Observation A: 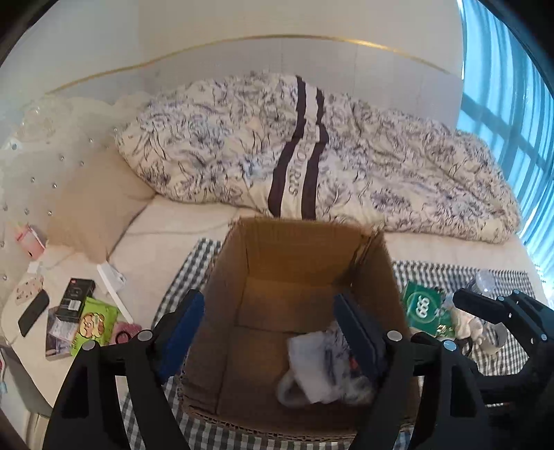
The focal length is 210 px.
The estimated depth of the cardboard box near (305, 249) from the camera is 336 mm.
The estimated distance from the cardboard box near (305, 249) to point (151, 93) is 1523 mm.
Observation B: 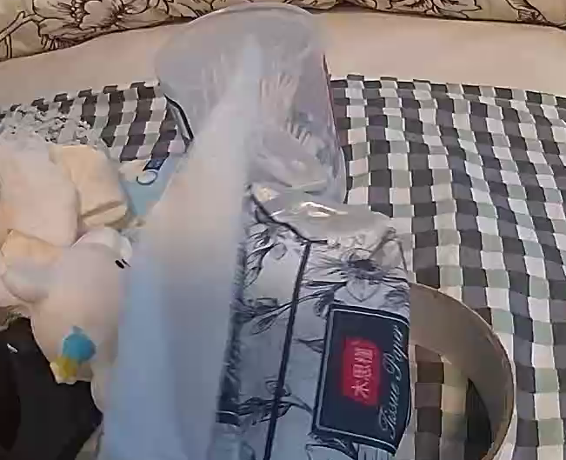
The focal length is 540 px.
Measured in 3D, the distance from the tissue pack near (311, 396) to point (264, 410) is 10 mm.
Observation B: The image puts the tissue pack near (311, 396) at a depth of 104 mm.
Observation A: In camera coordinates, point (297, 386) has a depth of 236 mm.
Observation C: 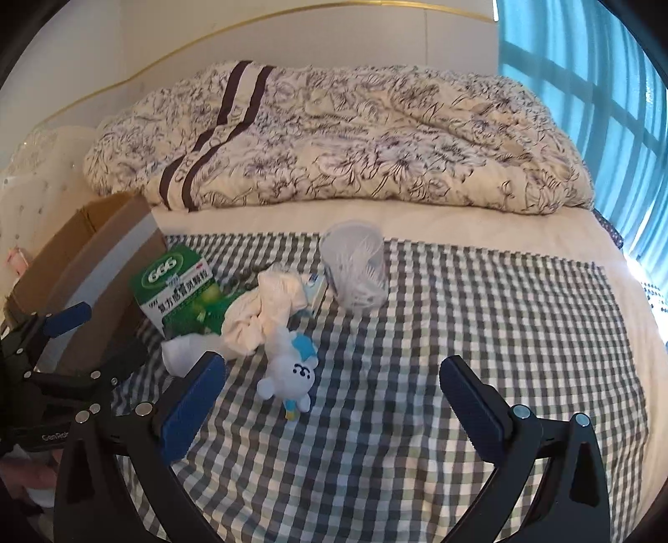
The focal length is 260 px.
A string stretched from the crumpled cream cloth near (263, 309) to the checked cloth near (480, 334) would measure 224 mm.
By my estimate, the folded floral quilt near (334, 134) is 509 mm from the camera.
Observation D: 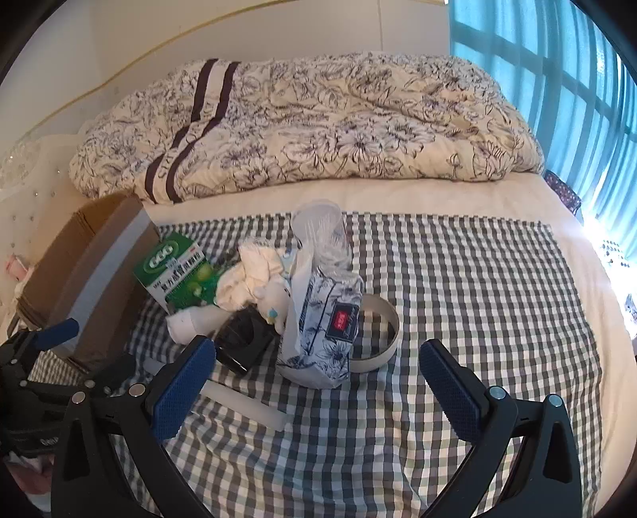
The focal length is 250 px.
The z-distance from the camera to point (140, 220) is 324 mm.
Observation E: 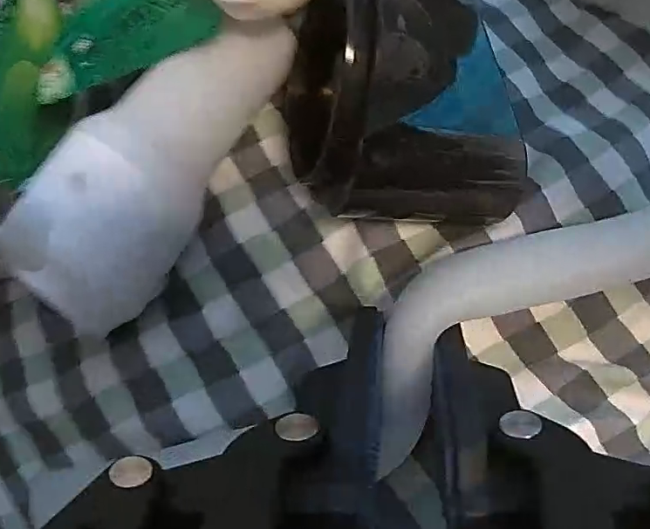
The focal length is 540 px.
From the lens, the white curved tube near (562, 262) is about 113 mm away.
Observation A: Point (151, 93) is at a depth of 1062 mm.
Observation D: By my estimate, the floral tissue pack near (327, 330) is 210 mm from the camera.
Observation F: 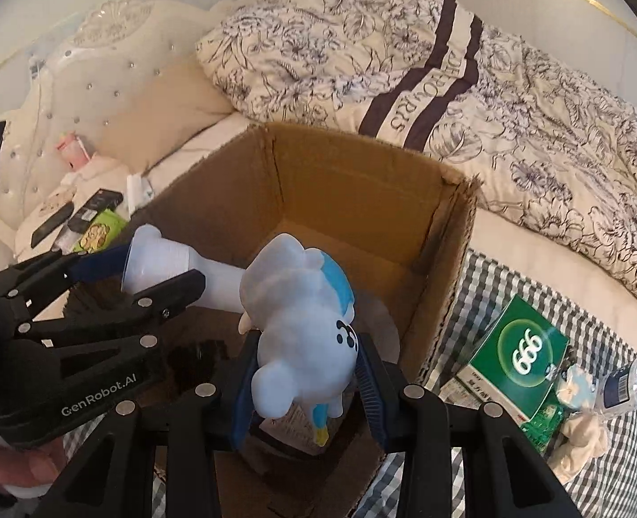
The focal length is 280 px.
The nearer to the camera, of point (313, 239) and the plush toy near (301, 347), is the plush toy near (301, 347).
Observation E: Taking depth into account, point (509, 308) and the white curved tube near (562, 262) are 16 mm apart.
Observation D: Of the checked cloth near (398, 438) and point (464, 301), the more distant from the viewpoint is point (464, 301).
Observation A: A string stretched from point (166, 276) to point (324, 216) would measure 396 mm.
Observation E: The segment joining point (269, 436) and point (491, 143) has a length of 80 mm.
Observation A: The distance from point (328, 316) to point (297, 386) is 144 mm.
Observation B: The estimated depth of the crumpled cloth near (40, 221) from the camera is 175 mm.
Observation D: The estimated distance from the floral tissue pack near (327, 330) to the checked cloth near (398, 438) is 132 mm.
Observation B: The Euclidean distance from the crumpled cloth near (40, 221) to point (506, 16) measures 361 mm.
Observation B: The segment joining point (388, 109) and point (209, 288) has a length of 207 mm.
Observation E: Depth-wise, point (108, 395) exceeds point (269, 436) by 50 mm.
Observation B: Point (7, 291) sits 160 mm from the camera.
